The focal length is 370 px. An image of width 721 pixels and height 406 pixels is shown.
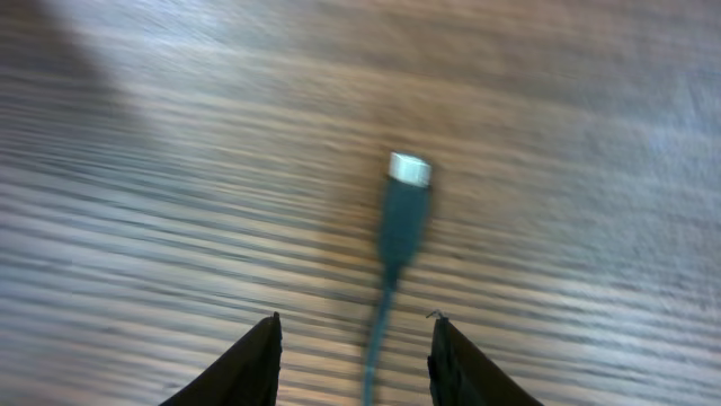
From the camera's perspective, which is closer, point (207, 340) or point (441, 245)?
point (441, 245)

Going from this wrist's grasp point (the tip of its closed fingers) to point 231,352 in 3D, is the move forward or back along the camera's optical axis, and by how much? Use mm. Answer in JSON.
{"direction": "back", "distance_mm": 23}

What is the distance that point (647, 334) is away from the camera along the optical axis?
4.53 inches

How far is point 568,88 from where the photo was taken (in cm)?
9.1

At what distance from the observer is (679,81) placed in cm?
8.8

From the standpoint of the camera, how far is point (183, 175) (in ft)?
0.359

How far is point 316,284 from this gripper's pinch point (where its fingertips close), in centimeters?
2.9

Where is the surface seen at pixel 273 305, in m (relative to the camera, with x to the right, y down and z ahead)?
(-0.029, 0.035, 0.124)

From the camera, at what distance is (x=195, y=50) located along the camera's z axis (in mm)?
96

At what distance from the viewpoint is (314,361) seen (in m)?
0.132

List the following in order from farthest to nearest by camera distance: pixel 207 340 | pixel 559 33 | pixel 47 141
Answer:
1. pixel 207 340
2. pixel 47 141
3. pixel 559 33

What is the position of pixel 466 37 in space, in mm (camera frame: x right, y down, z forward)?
(27, -40, 89)

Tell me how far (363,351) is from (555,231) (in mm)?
74

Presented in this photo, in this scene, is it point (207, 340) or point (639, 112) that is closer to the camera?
point (639, 112)

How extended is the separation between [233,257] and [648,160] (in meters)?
0.123

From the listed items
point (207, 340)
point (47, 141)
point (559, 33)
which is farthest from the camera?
point (207, 340)

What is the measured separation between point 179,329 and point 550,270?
12.8 centimetres

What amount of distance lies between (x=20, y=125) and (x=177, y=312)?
75 mm

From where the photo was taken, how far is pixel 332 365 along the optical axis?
0.132 meters

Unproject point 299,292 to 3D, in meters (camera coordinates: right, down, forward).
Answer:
(-0.019, 0.030, 0.121)

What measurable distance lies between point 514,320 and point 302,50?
104 millimetres

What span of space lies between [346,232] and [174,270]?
0.201ft

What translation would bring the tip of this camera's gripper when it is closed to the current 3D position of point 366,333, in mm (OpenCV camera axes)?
(4, 10, 30)

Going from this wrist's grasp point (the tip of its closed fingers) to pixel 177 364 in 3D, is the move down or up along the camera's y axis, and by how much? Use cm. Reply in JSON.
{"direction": "down", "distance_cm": 2.8}

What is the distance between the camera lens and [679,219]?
101 mm

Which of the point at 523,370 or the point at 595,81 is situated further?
the point at 523,370

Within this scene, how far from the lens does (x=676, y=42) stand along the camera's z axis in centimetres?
8.5
